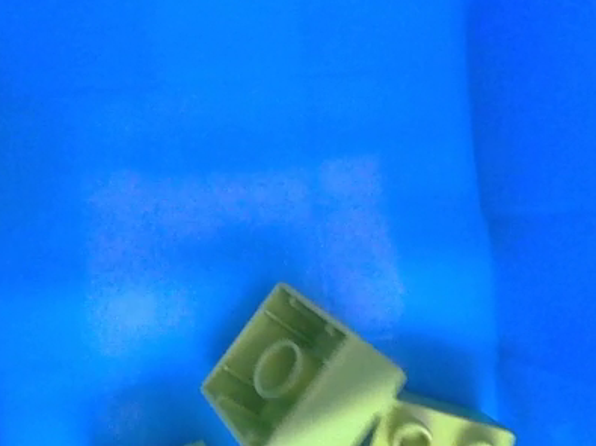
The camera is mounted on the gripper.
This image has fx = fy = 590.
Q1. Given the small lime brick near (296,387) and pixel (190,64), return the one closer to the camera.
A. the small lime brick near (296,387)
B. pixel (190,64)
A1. A. the small lime brick near (296,387)

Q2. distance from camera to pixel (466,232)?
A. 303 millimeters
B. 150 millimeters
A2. B. 150 millimeters

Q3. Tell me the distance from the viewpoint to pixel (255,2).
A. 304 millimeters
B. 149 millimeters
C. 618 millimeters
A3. B. 149 millimeters

